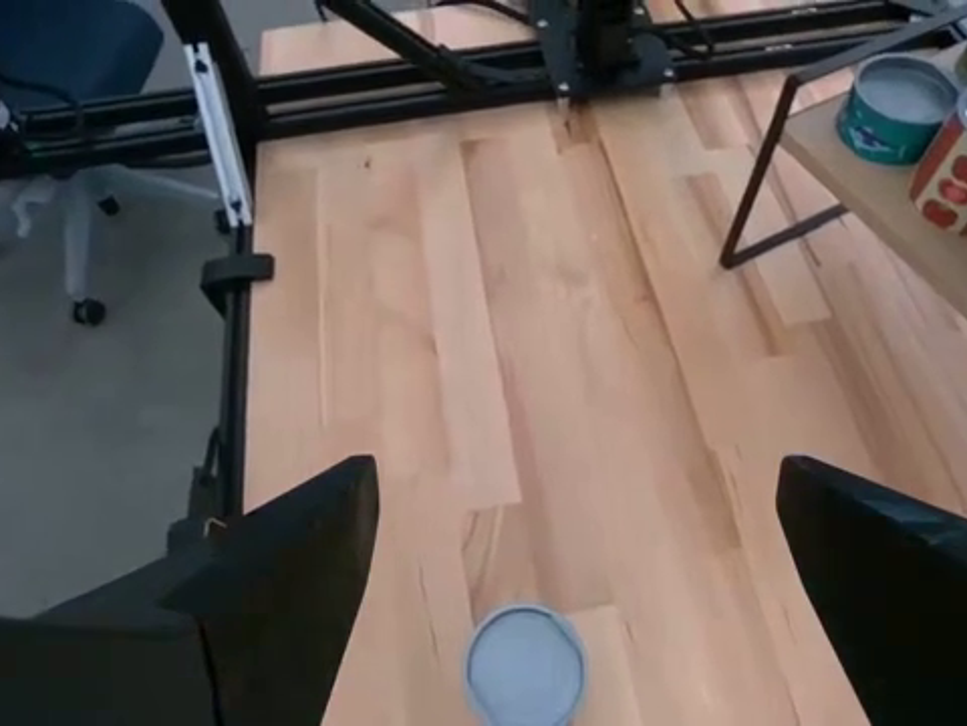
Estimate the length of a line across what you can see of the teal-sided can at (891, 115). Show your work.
Physical span ≈ 7.2 cm
Opposite edges: (870, 159), (921, 58)
Span in pixels = √((921 − 870)² + (159 − 58)²) = 113 px
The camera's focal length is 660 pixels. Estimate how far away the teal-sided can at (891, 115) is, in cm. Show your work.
Distance from the camera = focal length × physical span ÷ span in pixels = 660 × 7.2 ÷ 113 = 42.1 cm
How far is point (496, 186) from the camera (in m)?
0.61
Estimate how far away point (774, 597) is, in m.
0.42
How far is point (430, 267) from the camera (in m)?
0.56
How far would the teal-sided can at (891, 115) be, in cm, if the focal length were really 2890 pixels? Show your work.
Distance from the camera = focal length × physical span ÷ span in pixels = 2890 × 7.2 ÷ 113 = 184.1 cm
